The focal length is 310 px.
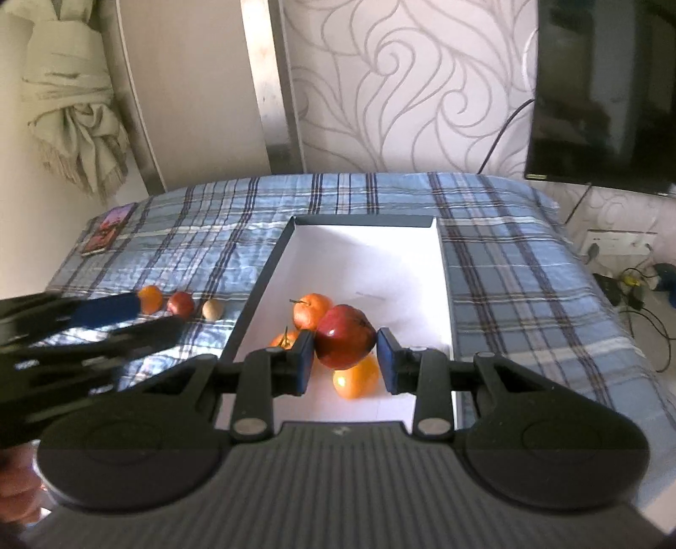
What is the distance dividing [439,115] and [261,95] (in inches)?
13.35

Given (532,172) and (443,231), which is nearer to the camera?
(443,231)

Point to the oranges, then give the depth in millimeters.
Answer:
(312,311), 262 millimeters

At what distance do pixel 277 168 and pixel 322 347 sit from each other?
519 millimetres

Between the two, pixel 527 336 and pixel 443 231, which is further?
pixel 443 231

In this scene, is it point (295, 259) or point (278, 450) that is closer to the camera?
point (278, 450)

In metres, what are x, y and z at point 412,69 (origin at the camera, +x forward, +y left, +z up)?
(0.497, -0.128, 0.352)

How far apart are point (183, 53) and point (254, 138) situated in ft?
0.784

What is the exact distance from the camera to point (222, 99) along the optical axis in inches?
20.20

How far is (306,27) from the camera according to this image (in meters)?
0.457

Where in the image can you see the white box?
[372,249]

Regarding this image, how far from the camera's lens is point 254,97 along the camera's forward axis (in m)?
0.508

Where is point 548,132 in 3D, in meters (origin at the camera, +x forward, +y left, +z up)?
(0.455, -0.379, 0.234)

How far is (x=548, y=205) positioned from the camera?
451mm

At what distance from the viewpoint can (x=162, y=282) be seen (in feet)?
1.185

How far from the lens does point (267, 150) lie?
0.573 meters

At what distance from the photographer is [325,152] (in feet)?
2.053

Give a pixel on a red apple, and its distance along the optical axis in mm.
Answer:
(344, 336), 135 mm

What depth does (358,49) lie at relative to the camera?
481 millimetres

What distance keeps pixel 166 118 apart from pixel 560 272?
0.737 meters
